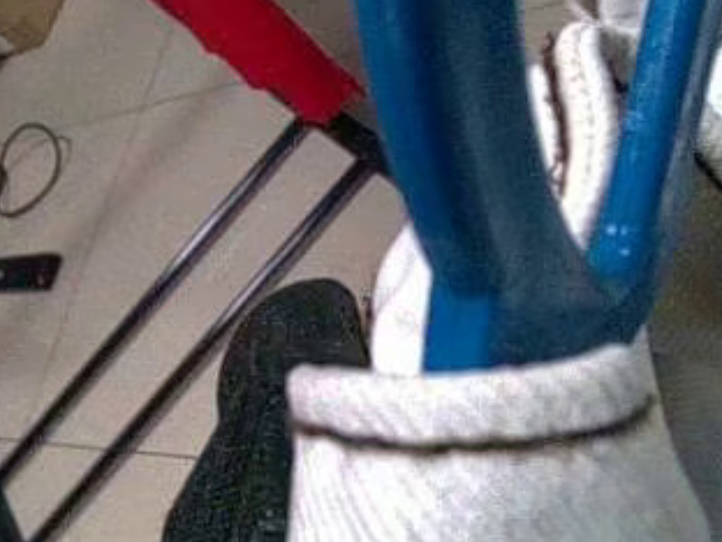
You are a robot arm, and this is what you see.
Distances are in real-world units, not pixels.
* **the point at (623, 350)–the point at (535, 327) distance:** 0.7 centimeters
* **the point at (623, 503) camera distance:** 6.2 centimeters
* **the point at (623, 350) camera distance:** 6.5 centimeters
